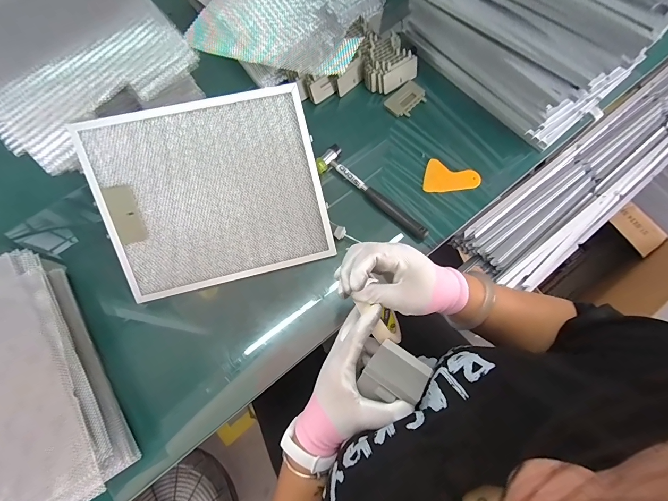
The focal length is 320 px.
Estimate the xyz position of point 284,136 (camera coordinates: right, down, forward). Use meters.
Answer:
(-0.079, -0.181, 0.520)

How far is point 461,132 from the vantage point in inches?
28.09

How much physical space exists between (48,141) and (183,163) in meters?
0.183

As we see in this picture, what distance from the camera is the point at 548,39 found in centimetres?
48.8

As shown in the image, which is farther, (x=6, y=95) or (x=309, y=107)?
(x=309, y=107)

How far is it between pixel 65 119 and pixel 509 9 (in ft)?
2.237

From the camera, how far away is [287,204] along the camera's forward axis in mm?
533

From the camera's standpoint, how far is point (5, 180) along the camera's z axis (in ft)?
2.302

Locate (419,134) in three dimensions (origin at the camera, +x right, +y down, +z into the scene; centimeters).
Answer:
(21.7, -29.0, 81.8)

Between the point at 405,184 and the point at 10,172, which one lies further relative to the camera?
the point at 405,184

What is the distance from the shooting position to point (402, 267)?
333 mm

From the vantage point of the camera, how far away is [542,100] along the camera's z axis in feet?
1.741

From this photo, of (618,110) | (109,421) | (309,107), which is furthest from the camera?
(618,110)

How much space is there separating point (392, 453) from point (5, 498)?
0.506 metres

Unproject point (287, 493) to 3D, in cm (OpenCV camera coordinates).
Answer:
(-5.1, 26.9, 34.2)

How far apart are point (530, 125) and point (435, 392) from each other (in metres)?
0.531

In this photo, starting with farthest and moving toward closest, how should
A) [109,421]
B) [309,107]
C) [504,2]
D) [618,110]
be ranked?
1. [618,110]
2. [309,107]
3. [504,2]
4. [109,421]

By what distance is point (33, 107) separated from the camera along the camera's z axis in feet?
1.535

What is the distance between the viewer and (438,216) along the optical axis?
100.4 cm

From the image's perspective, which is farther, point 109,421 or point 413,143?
point 413,143

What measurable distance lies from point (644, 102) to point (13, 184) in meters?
1.481

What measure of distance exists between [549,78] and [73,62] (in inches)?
28.44

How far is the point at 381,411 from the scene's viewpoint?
0.306 meters
